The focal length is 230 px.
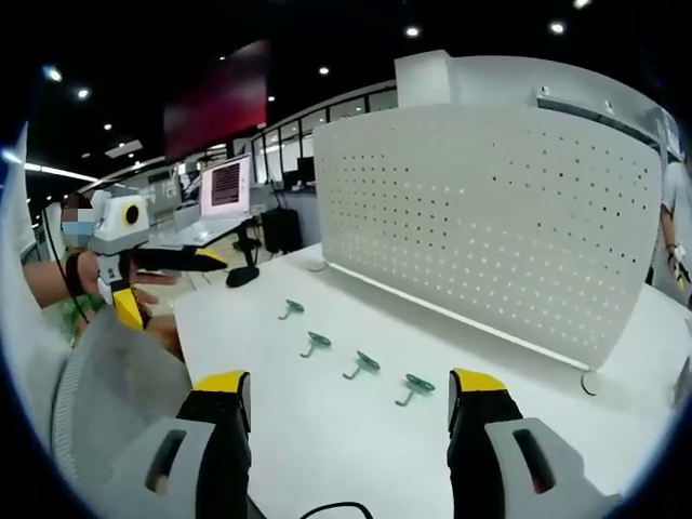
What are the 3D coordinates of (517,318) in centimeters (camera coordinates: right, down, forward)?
(27.7, 8.4, 29.7)

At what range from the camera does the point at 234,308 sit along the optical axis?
456 millimetres

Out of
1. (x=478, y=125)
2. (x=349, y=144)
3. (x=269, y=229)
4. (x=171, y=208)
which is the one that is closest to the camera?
(x=478, y=125)

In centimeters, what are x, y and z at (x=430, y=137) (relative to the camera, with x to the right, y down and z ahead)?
(13.0, -20.7, 30.6)

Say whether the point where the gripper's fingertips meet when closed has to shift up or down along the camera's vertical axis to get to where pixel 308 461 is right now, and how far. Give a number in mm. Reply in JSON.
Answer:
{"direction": "down", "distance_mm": 155}

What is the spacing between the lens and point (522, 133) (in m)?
0.200

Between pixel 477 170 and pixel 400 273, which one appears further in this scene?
pixel 400 273

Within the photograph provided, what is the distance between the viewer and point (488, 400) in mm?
60

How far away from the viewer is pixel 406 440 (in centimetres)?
19.8

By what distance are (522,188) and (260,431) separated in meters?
0.465

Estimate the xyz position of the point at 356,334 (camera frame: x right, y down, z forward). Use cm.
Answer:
(1.2, 11.4, 37.6)

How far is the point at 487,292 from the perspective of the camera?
0.330 m

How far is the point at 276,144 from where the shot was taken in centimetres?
527.7

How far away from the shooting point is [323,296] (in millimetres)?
488

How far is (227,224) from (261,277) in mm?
316

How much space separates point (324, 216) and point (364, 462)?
527mm

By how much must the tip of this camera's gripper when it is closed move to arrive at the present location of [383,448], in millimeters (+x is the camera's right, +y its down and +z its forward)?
(26, 144, 64)

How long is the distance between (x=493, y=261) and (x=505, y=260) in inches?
0.81

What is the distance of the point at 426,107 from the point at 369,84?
13.076ft

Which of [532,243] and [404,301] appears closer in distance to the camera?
[532,243]

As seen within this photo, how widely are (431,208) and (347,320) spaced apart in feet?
0.815

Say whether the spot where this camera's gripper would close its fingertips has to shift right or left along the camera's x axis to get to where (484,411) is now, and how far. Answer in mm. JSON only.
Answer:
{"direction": "right", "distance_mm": 34}

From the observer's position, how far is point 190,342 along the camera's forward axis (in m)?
0.349

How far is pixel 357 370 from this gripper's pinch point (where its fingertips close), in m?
0.196

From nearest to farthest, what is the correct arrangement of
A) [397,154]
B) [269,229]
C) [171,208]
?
[397,154] → [269,229] → [171,208]

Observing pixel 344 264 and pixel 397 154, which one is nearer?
pixel 397 154

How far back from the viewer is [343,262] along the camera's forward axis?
1.913ft
